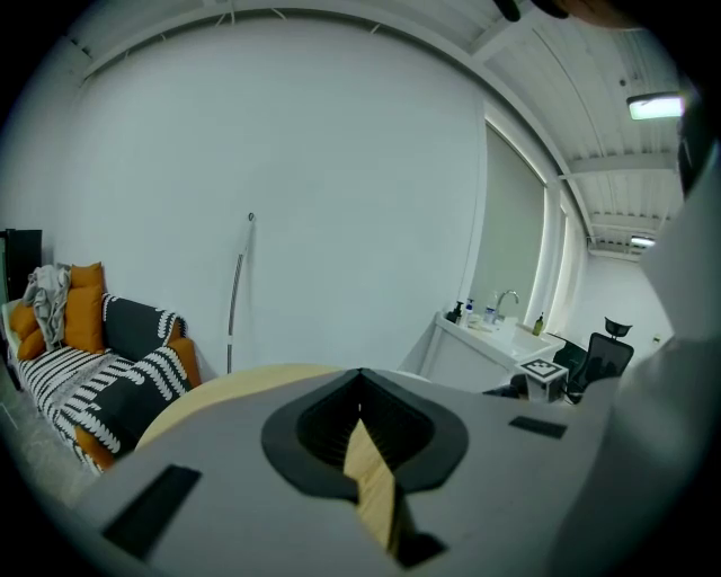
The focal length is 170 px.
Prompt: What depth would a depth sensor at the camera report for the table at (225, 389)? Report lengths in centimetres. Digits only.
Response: 28.5

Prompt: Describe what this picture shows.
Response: A wide fisheye view of a white-walled room, with a patterned sofa on the left, a sink and an office chair on the right, and part of a grey gripper in the foreground.

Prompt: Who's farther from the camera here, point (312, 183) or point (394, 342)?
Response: point (394, 342)

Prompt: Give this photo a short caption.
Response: Fisheye view of a white room

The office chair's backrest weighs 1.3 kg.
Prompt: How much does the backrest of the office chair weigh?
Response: The office chair's backrest weighs 1.3 kg.

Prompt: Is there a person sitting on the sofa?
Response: No, nobody is sitting on the sofa.

